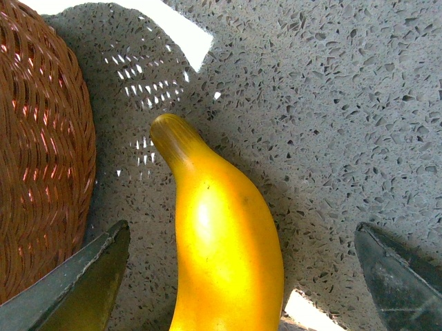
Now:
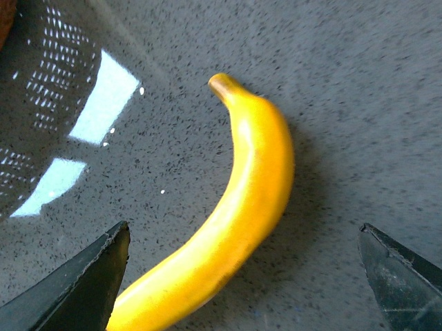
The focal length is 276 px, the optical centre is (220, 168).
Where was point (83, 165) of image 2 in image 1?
out of view
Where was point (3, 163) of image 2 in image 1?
out of view
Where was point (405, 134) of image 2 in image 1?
out of view
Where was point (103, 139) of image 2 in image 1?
out of view
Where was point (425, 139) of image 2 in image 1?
out of view
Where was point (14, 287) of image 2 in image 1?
out of view
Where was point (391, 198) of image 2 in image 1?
out of view
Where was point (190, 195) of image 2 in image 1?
out of view
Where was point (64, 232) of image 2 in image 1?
out of view
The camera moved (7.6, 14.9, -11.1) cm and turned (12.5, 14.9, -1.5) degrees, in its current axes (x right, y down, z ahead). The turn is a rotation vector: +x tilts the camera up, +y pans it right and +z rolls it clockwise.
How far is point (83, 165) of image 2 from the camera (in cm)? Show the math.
Same point in image 1: out of view, so can't triangulate
Depth by eye ~ 21.1 cm
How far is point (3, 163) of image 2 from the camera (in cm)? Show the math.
Same point in image 1: out of view, so can't triangulate
Depth by eye ~ 22.2 cm
